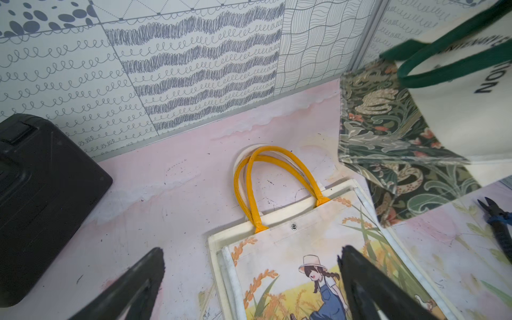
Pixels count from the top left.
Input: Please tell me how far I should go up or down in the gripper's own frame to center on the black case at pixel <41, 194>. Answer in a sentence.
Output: It's 3.8 inches down in the gripper's frame.
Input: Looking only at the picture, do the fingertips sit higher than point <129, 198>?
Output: No.
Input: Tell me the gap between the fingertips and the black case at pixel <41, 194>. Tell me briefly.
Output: Something like 15.5 inches.
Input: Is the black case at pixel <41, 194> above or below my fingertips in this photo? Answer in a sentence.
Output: In the photo, the black case at pixel <41, 194> is above the fingertips.
